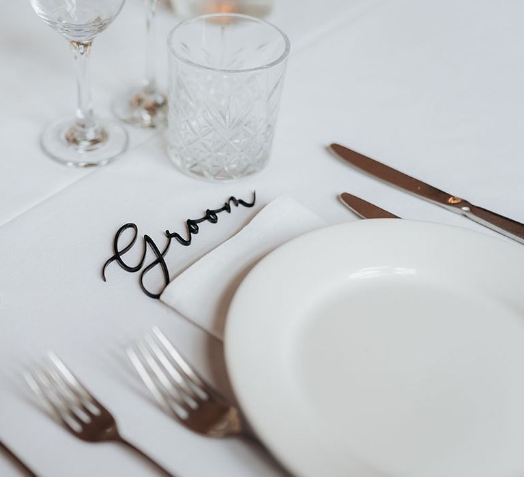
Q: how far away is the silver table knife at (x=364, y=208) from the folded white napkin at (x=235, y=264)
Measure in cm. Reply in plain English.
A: About 11.2 cm.
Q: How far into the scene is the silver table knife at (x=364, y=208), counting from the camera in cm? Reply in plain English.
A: 78.1 cm or so.
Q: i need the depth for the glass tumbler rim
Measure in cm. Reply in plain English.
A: That's 73.7 cm.
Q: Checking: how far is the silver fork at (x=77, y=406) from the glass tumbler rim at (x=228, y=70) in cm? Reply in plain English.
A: The distance is about 24.5 cm.
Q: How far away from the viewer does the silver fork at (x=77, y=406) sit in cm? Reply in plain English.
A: Looks like 62.9 cm.
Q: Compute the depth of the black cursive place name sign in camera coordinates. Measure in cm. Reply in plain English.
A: It's about 73.7 cm away.
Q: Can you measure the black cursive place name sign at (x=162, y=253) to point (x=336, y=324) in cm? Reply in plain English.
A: Approximately 13.0 cm.
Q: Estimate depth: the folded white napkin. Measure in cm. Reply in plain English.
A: I'd estimate 72.4 cm.
